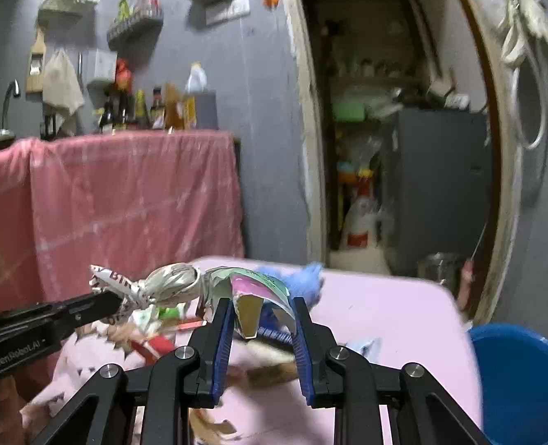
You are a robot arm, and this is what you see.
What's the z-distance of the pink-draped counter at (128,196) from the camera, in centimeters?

37.9

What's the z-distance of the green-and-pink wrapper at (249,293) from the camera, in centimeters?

12.0

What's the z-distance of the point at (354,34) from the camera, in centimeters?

159.3

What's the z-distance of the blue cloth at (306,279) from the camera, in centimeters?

30.4

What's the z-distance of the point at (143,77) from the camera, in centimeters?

83.4

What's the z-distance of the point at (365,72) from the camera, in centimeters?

167.7

